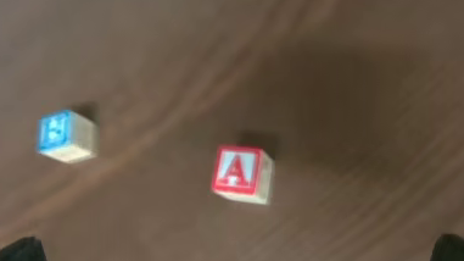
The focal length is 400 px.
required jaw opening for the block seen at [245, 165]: 38 millimetres
